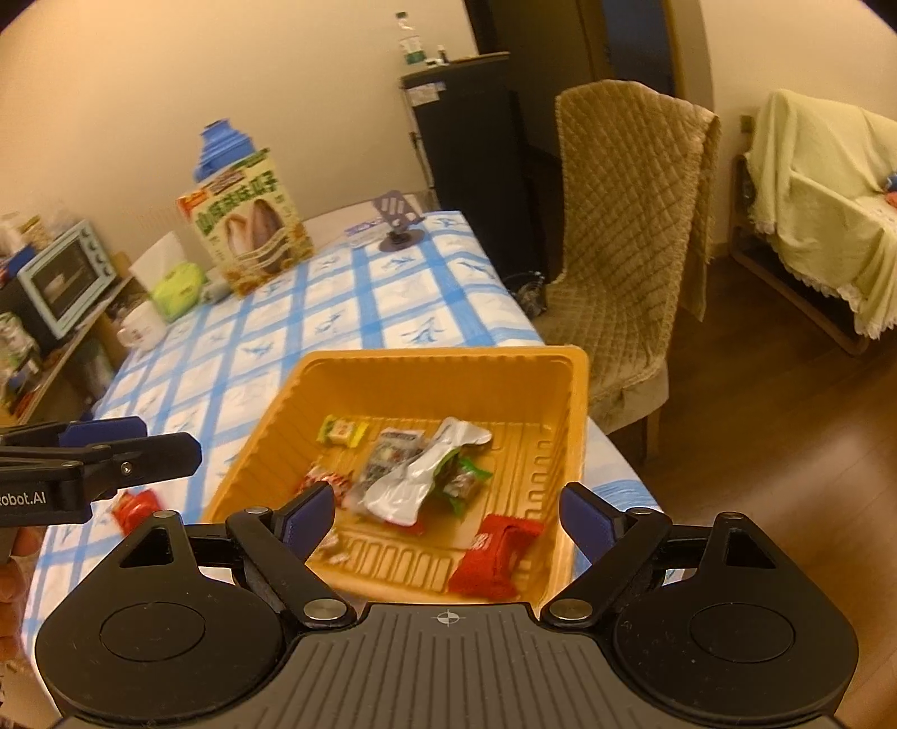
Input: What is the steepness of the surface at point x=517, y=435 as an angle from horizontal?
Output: 2 deg
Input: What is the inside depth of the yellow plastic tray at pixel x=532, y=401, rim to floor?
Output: 65 millimeters
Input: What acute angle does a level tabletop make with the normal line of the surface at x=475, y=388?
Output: 14 deg
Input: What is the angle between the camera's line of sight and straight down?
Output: 51 deg
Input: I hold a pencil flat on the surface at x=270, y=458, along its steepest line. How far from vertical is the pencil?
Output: 15 deg
